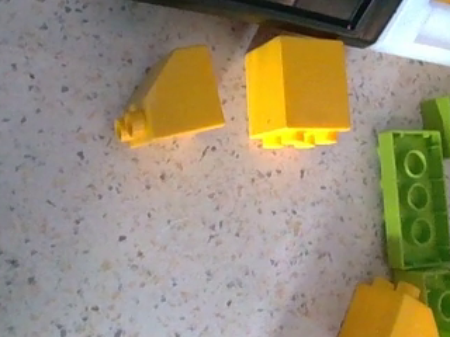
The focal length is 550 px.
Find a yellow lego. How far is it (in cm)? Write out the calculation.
Pixel: (297, 83)
Endpoints: (294, 37), (300, 148)
Size in the image = √((300 - 294)² + (148 - 37)²) = 111 px
True size ≈ 4.5 cm
Distance = focal length · true size / size in the image = 550 · 4.5 / 111 = 22.3 cm
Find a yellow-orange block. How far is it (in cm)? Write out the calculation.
Pixel: (175, 101)
Endpoints: (156, 65), (172, 135)
Size in the image = √((172 - 156)² + (135 - 65)²) = 72 px
True size ≈ 2.6 cm
Distance = focal length · true size / size in the image = 550 · 2.6 / 72 = 19.9 cm
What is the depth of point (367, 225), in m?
0.258
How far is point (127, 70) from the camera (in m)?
0.223
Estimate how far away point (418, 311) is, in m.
0.223
